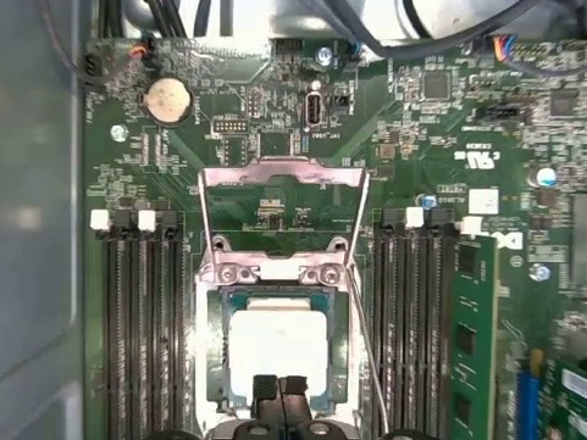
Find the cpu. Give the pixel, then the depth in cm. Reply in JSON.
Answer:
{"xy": [278, 349], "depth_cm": 21.8}

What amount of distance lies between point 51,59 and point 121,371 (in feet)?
0.464

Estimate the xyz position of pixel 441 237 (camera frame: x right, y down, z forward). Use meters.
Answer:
(0.066, 0.008, 0.224)

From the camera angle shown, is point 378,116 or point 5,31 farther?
point 378,116

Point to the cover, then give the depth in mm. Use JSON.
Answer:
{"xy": [283, 171], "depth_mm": 214}

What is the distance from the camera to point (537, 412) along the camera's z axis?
0.223 m

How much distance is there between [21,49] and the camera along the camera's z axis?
0.530 ft

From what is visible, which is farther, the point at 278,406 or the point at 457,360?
the point at 457,360

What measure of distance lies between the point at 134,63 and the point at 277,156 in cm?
7.9

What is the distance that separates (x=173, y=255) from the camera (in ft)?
0.717

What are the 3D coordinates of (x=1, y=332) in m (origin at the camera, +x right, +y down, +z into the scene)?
(-0.097, 0.037, 0.154)

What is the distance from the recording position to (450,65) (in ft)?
0.745

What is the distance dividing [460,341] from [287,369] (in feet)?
0.249

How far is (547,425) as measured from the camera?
21.7 cm

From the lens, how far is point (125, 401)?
8.71 inches

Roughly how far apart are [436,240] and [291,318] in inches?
2.94

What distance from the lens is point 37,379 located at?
0.179m

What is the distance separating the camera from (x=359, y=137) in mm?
225
